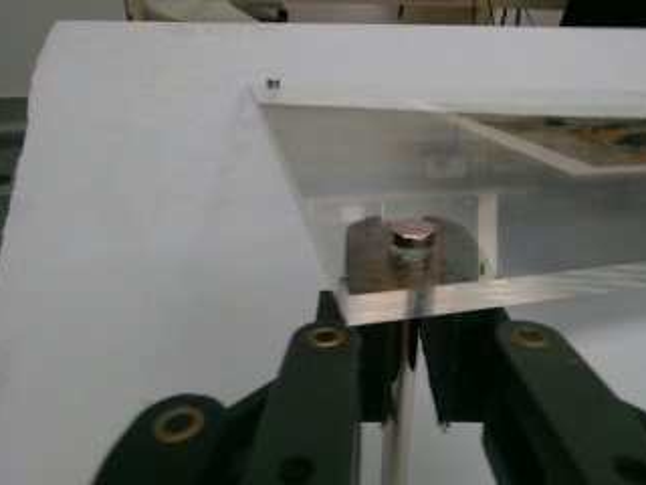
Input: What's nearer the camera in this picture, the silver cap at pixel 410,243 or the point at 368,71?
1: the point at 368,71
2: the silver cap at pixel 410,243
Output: 2
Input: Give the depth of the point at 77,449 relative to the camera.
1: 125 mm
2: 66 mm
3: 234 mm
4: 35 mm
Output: 1
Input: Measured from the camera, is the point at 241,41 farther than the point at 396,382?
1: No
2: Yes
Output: 2
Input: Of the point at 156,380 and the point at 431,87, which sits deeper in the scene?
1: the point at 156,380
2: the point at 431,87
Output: 2
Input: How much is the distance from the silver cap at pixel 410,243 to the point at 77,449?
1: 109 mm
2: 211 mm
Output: 1
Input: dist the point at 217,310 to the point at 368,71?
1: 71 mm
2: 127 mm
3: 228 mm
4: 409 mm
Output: 3
